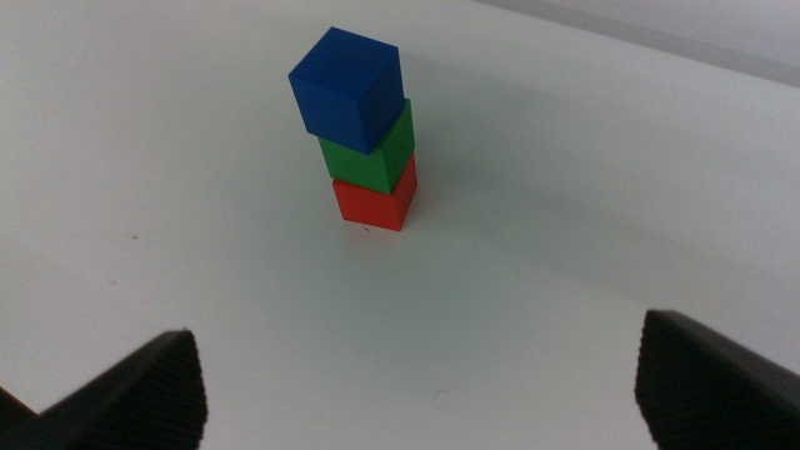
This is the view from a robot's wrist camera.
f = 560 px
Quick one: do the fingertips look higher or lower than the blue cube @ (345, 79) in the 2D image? lower
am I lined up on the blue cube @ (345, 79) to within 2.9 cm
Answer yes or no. no
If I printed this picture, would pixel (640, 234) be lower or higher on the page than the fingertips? higher
